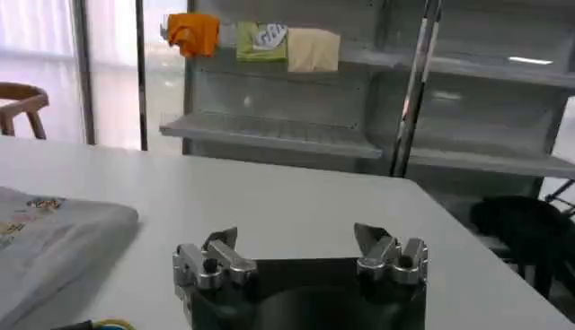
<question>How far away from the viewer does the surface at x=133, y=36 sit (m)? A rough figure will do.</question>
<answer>The camera sees the surface at x=133, y=36 at a depth of 1.7 m.</answer>
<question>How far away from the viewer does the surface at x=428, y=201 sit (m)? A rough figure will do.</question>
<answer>The camera sees the surface at x=428, y=201 at a depth of 0.6 m.</answer>
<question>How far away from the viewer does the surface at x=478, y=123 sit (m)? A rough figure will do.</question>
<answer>The camera sees the surface at x=478, y=123 at a depth of 1.5 m.</answer>
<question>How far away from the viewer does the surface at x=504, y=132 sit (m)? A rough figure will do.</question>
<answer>The camera sees the surface at x=504, y=132 at a depth of 1.5 m.</answer>
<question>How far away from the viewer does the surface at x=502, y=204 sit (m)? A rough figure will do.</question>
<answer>The camera sees the surface at x=502, y=204 at a depth of 1.5 m.</answer>
